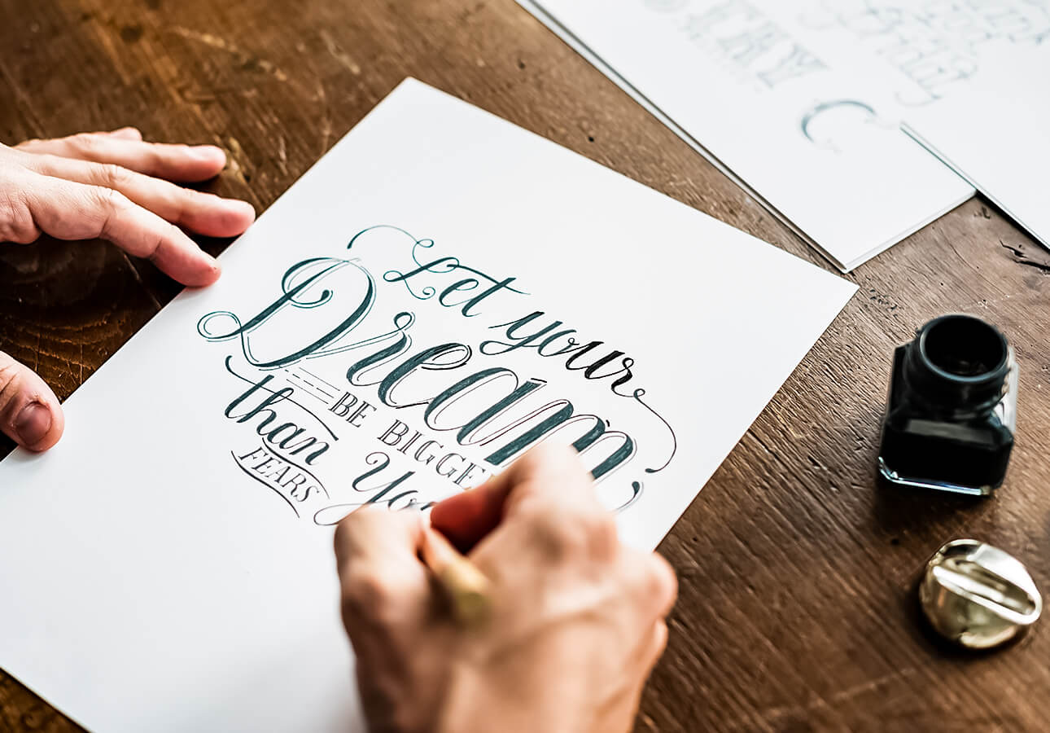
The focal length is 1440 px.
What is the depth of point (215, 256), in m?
0.640
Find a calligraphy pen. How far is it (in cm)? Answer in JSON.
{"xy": [458, 579], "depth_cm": 44.3}
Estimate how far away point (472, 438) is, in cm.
56.9
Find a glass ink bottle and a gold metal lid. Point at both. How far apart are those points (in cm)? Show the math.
Glass ink bottle: pixel (951, 407), depth ≈ 50.4 cm
Gold metal lid: pixel (977, 594), depth ≈ 51.2 cm
Offset across the image ≈ 6.8 cm
Depth offset = 51.2 - 50.4 = 0.8 cm
Distance = √(offset across the image² + depth offset²) = √(6.8² + 0.8²) = 6.8 cm
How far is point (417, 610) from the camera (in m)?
0.454
